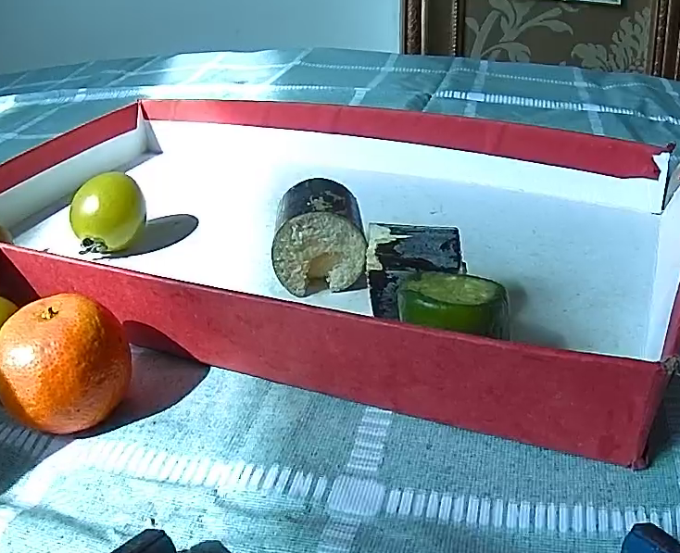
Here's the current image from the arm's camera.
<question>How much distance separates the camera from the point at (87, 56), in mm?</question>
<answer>roughly 956 mm</answer>
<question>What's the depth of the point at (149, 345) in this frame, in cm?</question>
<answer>roughly 22.9 cm</answer>
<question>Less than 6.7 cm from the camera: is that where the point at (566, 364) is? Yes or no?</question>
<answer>no</answer>
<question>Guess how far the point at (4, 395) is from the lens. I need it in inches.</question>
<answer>roughly 7.4 in</answer>
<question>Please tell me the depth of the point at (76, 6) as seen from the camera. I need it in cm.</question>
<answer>roughly 92.1 cm</answer>
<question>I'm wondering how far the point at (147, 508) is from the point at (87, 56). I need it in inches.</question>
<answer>roughly 37.0 in</answer>
